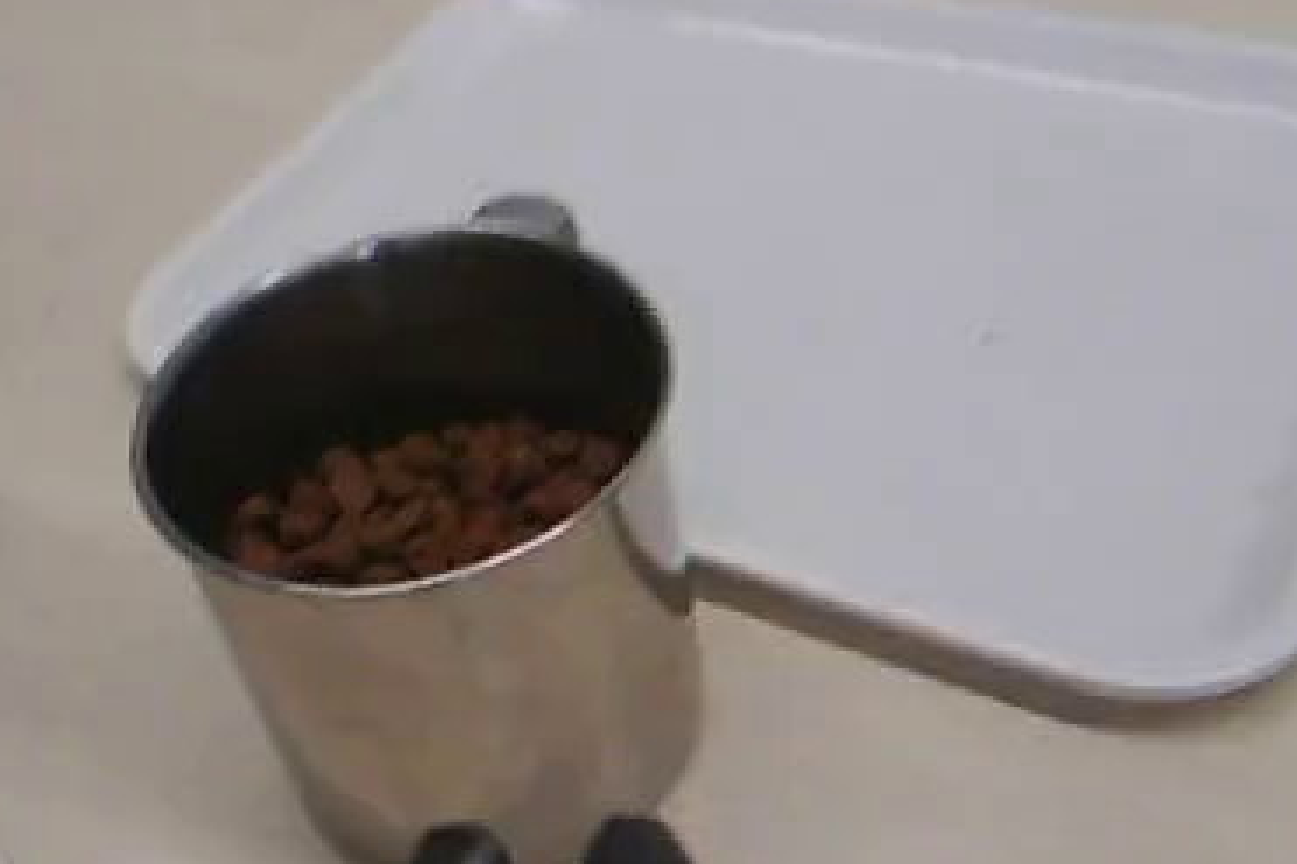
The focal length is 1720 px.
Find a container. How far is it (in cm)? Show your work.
Pixel: (508, 694)
Edges: (239, 668), (661, 442)
Size in the image = sqrt((661 - 239)^2 + (668 - 442)^2) = 479 px
Actual size ≈ 7.0 cm
Depth = focal length * actual size / size in the image = 1720 * 7.0 / 479 = 25.1 cm
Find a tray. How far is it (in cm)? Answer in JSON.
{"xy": [1054, 309], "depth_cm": 35.8}
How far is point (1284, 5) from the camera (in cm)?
42.7
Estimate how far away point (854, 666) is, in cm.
30.2
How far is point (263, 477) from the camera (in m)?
0.28
